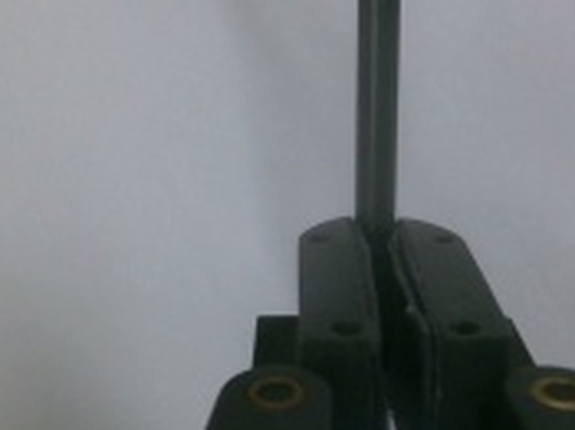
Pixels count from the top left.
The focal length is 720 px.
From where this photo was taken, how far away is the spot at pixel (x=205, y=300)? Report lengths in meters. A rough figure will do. Roughly 0.15 meters from the viewpoint.
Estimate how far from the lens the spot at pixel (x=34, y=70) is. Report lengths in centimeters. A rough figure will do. I'd estimate 19 centimeters.
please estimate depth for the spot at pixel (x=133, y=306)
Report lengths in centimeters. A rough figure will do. Looks like 16 centimeters.
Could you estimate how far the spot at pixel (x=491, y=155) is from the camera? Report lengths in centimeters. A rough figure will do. Its depth is about 16 centimeters.
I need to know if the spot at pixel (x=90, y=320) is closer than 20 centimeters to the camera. Yes.
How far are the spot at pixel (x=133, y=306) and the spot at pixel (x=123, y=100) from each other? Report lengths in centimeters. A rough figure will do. About 5 centimeters apart.
